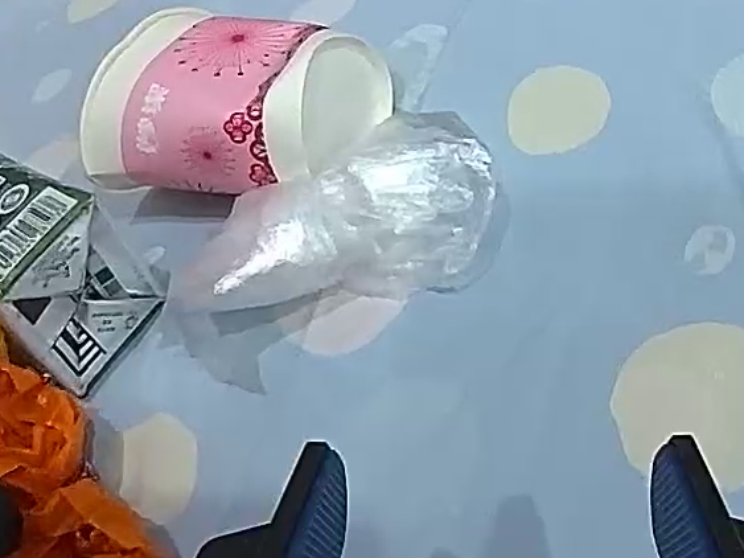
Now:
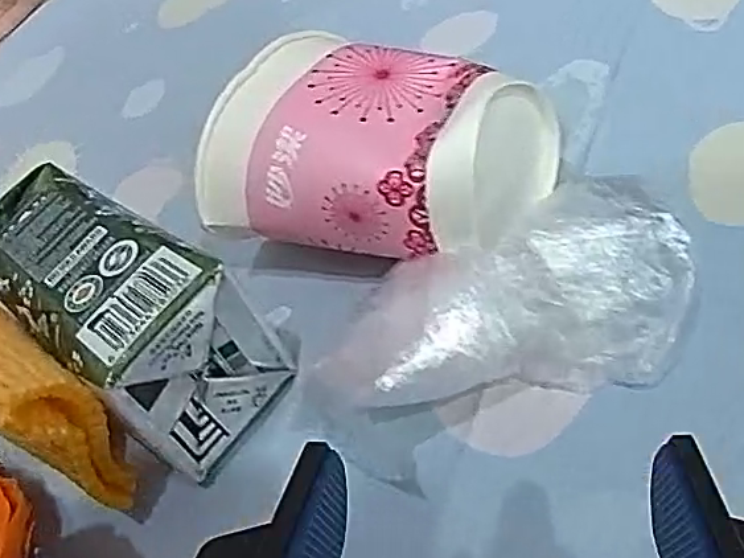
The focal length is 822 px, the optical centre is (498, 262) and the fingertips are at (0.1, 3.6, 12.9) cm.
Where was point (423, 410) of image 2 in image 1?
[266, 320]
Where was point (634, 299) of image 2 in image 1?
[439, 211]
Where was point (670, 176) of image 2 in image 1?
[488, 114]
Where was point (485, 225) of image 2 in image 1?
[317, 157]
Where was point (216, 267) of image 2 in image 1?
[89, 200]
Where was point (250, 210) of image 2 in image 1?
[124, 158]
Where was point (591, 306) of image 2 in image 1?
[402, 218]
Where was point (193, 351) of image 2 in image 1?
[71, 272]
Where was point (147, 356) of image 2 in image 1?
[31, 274]
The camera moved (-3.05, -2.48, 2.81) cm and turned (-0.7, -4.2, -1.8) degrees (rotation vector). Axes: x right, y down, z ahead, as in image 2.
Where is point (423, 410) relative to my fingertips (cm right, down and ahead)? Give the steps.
In image 1: (266, 320)
Lens distortion: small
With the camera's turn undone = (266, 320) rotated by (0.7, 4.2, 1.8) degrees = (328, 303)
Parallax in y = 303 - 410 = -107 px
Pixels from centre = 303 - 262 = 41 px
Depth = (focal length * move down - pixels from centre * move ahead) / parallax = (822 * (-2.48) - 41 * 2.81) / (-107) = (-2038.56 - 115.21) / (-107) = -2153.77 / (-107) = 20.1 cm
Right of the camera = (x - centre x) * depth / focal length = (423 - 498) * 20.1 / 822 = -1.8 cm
Down from the camera = (y - centre y) * depth / focal length = (410 - 262) * 20.1 / 822 = 3.6 cm
Offset = (right, down, depth) - fingertips = (-1.8, 3.6, 20.1) - (0.1, 3.6, 12.9) = (-1.9, 0.0, 7.2) cm
Between the fingers? no
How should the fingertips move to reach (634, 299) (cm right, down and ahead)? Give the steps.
In image 1: (439, 211)
Lens distortion: small
With the camera's turn undone = (439, 211) rotated by (0.7, 4.2, 1.8) degrees = (501, 200)
Parallax in x = 501 - 634 = -133 px
Pixels from centre = 501 - 498 = 3 px
Depth = (focal length * move right - pixels from centre * move ahead) / parallax = (822 * (-3.05) - 3 * 2.81) / (-133) = (-2507.1 - 8.43) / (-133) = -2515.53 / (-133) = 18.9 cm
Right of the camera = (x - centre x) * depth / focal length = (634 - 498) * 18.9 / 822 = 3.1 cm
Down from the camera = (y - centre y) * depth / focal length = (299 - 262) * 18.9 / 822 = 0.9 cm
Offset = (right, down, depth) - fingertips = (3.1, 0.9, 18.9) - (0.1, 3.6, 12.9) = (3.0, -2.7, 6.0) cm
Between the fingers? no
